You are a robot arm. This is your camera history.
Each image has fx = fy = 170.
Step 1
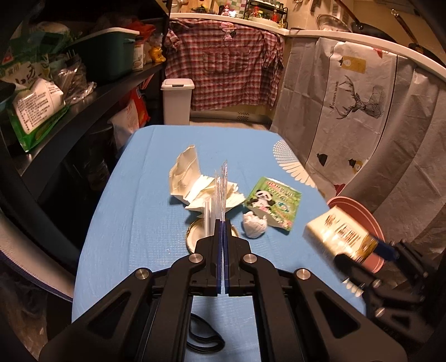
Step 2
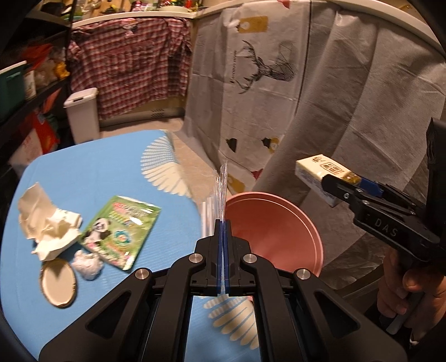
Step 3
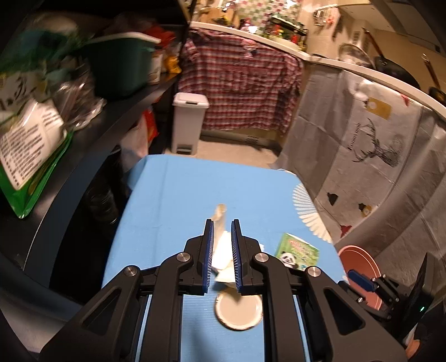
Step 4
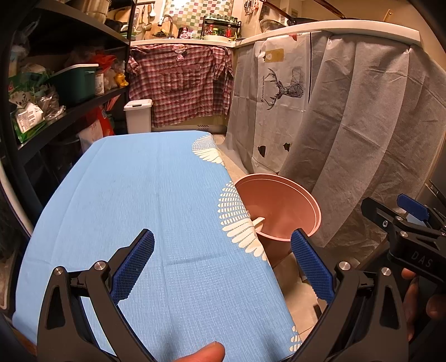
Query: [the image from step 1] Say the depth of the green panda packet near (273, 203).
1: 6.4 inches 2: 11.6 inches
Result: 2
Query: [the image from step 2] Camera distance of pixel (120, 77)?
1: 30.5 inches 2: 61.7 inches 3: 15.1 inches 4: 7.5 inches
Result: 1
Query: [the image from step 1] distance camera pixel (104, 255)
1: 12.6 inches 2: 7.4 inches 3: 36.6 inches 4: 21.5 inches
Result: 2
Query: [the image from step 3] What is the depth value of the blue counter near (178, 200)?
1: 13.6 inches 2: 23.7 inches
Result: 1
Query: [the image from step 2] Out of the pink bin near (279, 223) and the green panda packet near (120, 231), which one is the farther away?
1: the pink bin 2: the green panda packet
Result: 1
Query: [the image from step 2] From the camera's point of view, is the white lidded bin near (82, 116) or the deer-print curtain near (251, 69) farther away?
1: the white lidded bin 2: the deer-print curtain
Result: 1
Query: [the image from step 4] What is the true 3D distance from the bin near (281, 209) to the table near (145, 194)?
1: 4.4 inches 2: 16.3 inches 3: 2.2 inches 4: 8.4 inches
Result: 2
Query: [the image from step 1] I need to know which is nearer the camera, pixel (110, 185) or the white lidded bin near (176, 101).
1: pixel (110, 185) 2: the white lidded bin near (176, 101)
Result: 1
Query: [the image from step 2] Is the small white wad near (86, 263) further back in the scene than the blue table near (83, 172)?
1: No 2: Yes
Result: 1
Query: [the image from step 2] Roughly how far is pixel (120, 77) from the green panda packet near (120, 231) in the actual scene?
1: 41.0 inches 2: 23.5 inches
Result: 1
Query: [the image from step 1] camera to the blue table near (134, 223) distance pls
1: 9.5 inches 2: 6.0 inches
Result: 1
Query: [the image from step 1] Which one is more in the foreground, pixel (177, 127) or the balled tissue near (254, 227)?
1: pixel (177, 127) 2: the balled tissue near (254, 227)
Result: 2
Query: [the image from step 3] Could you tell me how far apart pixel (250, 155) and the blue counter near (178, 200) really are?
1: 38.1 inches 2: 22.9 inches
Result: 1
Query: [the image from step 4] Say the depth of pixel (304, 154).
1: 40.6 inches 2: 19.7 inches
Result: 2
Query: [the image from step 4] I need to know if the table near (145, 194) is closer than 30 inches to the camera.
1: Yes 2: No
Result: 1
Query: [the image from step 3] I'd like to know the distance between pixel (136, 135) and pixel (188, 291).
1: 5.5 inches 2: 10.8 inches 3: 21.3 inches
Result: 3
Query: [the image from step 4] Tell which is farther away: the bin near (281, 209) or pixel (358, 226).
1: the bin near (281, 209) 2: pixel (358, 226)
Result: 1
